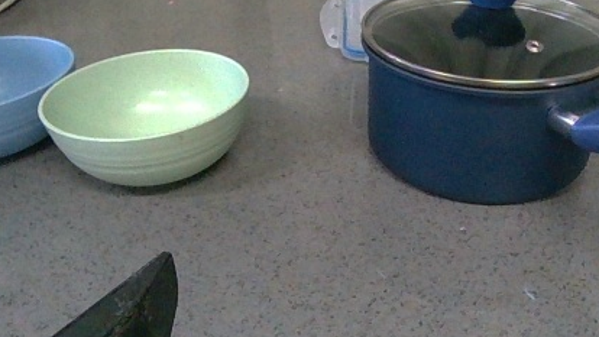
<question>Identify whether the green bowl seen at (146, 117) is left or right of the gripper in the image.
(A) left
(B) right</question>
<answer>A</answer>
<question>How far ahead, along the approach direction, is the green bowl from the gripper fingers?
(A) 12.4 in
(B) 57.1 in
(C) 26.6 in</question>
<answer>A</answer>
